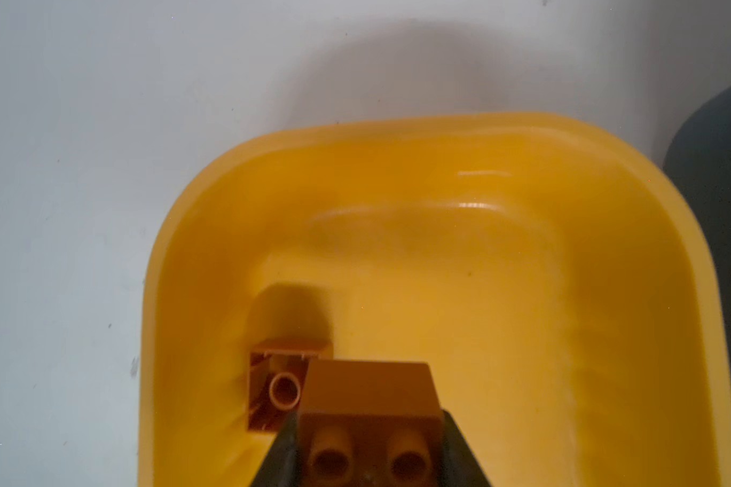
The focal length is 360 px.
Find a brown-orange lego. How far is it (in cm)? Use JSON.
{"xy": [369, 392], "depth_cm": 8.5}
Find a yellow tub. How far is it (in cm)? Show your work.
Location: (634, 242)
Endpoints: (143, 332), (723, 332)
Apparent size = 723 - 143 = 580 px
Real size ≈ 16.1 cm
Distance = focal length · real size / apparent size = 360 · 16.1 / 580 = 10.0 cm
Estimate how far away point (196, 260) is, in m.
0.124
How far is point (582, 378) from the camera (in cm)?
14.5
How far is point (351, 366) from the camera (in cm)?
9.5
